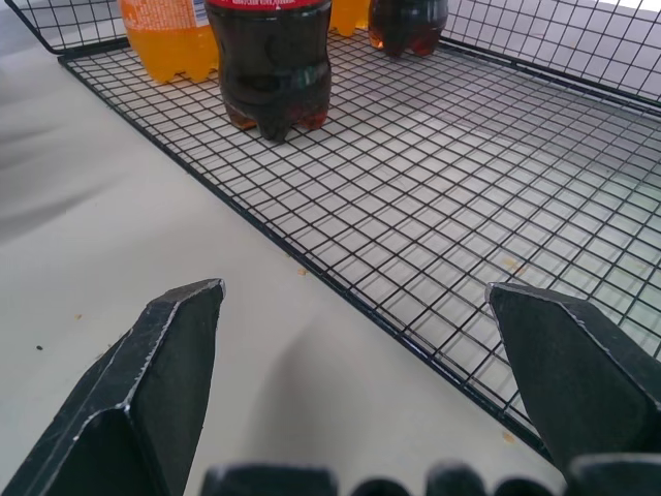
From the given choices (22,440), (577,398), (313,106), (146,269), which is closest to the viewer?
(577,398)

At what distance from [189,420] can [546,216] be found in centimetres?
18.6

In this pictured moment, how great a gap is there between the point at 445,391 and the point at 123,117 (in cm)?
24.0

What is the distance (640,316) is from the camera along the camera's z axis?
0.157m

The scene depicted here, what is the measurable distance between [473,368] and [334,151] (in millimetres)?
141

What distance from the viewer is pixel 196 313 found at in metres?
0.084

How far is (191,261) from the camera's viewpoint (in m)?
0.167

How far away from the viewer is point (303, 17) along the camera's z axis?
0.190m

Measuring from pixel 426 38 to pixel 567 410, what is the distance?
0.322 m

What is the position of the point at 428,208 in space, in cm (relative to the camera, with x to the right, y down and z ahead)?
(4.8, -2.1, 19.8)

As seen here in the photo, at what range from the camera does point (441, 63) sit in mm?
336

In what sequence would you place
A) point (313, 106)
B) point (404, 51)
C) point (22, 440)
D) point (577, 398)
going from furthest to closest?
point (404, 51)
point (313, 106)
point (22, 440)
point (577, 398)

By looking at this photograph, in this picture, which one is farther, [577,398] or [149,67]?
[149,67]

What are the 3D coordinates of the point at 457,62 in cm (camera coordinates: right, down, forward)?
(10.7, -15.8, 33.9)

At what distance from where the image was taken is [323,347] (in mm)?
140

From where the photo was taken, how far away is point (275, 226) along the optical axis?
0.601 ft

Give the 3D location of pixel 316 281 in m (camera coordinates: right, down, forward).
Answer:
(-0.005, 0.012, 0.161)

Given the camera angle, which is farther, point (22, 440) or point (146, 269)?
point (146, 269)

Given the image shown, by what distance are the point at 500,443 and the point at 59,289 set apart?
161 millimetres

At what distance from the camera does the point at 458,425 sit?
0.123 meters

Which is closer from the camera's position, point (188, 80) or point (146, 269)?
point (146, 269)

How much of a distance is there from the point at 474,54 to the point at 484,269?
0.850ft

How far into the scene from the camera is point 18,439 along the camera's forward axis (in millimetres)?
114
